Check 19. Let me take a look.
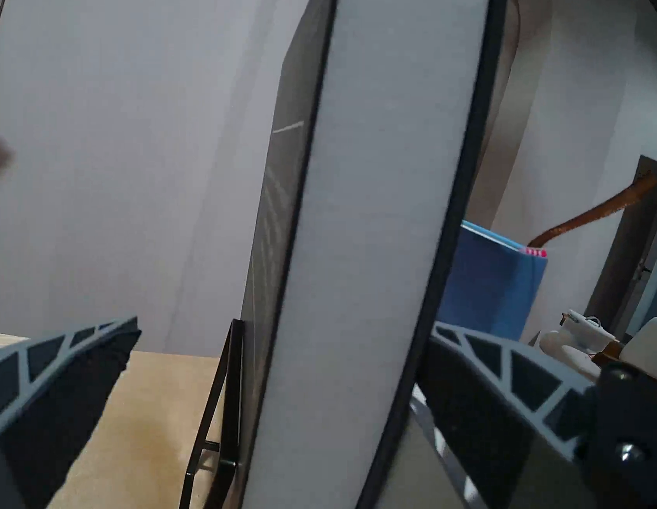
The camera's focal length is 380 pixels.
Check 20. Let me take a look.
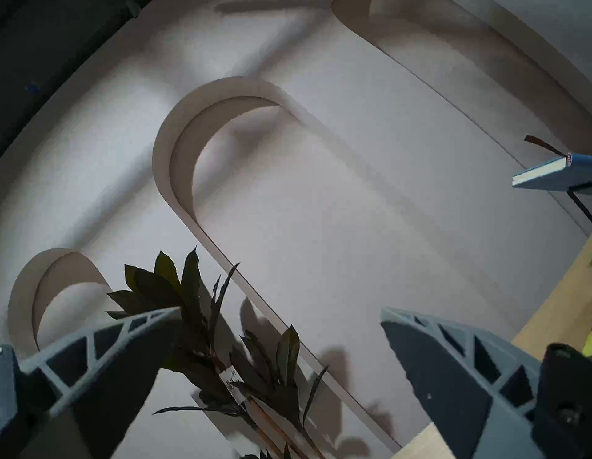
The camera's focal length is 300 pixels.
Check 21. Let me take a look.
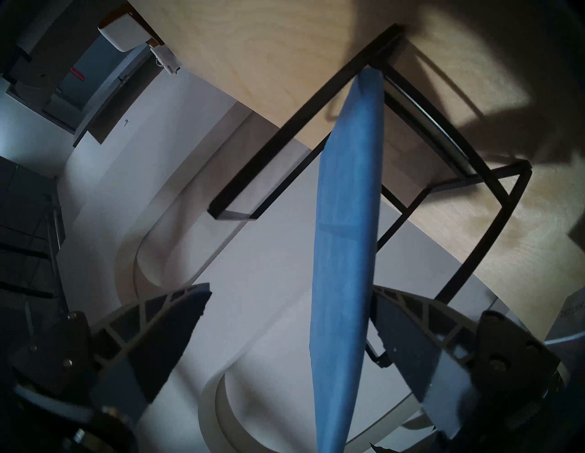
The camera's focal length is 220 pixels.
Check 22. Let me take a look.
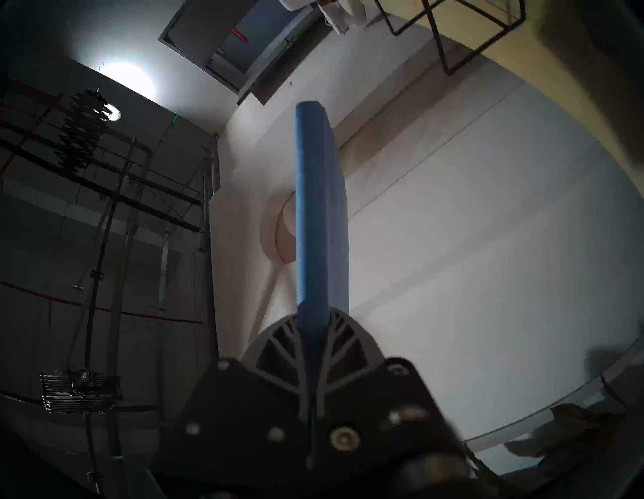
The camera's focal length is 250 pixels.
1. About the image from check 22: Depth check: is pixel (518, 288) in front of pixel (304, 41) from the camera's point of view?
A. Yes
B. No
A
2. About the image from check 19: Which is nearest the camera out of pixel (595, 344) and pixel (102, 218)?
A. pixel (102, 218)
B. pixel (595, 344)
A
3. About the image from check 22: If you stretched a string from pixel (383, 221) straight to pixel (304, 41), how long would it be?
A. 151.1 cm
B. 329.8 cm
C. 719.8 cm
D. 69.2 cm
B
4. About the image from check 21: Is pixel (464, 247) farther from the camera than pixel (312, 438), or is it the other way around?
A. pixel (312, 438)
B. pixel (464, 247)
A
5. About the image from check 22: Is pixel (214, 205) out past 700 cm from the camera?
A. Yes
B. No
B
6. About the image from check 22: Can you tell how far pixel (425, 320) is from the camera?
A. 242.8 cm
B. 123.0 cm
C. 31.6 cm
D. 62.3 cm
B
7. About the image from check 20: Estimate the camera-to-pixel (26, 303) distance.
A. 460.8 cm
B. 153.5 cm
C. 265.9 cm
B
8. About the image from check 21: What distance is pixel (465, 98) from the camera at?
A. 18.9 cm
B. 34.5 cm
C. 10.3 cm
C
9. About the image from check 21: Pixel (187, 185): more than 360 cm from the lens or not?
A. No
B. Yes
A
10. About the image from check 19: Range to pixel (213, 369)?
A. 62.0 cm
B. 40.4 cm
B
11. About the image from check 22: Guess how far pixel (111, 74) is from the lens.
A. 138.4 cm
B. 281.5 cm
B
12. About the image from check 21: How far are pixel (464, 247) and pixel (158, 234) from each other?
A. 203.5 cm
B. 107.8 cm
A
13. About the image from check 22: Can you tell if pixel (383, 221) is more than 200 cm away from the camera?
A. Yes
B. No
B
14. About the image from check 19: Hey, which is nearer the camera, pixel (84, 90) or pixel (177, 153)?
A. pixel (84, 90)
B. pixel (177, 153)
A
